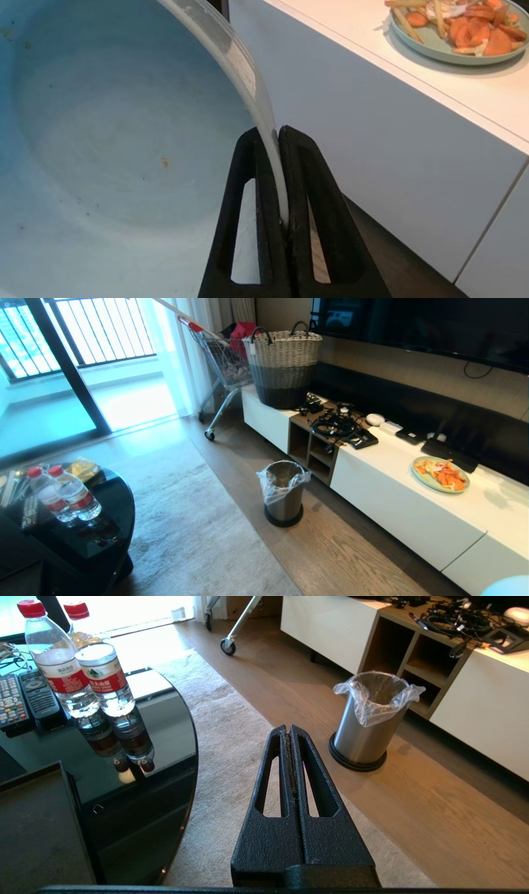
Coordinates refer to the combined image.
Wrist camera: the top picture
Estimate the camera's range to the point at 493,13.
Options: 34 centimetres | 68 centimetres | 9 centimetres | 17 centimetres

68 centimetres

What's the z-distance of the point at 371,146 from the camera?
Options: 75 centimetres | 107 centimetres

75 centimetres

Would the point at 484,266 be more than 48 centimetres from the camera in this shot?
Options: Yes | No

Yes

